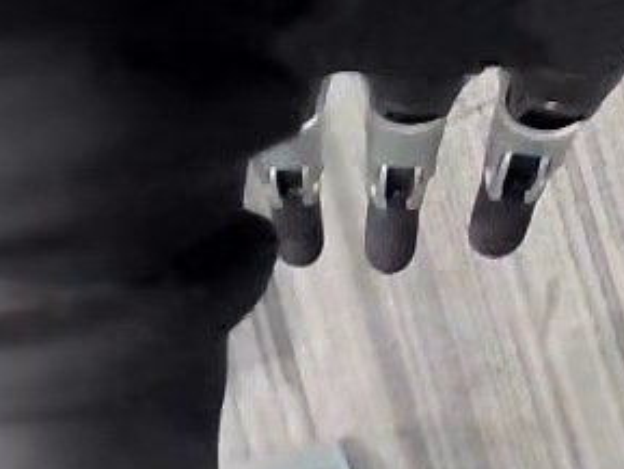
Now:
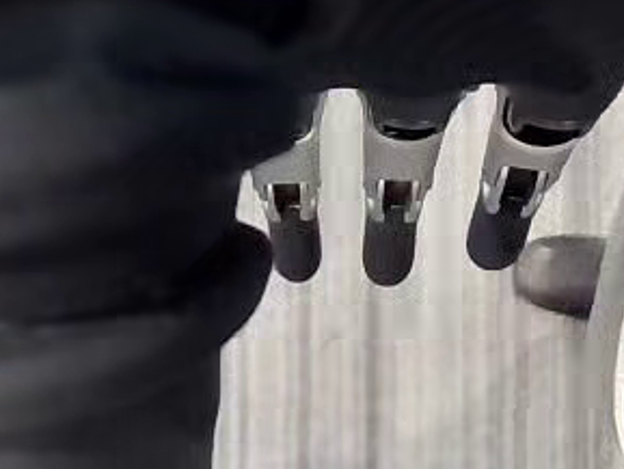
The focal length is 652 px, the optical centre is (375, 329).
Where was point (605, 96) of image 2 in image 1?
on the gripper
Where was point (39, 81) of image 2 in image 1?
on the gripper
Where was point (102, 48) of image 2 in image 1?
on the gripper
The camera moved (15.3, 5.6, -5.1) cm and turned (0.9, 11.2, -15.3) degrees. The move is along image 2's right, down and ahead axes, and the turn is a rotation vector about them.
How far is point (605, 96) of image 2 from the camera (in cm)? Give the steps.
Match in image 1: it moves with the camera, so can't triangulate
Depth ≈ 11.5 cm
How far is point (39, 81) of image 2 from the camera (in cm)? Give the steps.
Match in image 1: it moves with the camera, so can't triangulate
Depth ≈ 4.2 cm
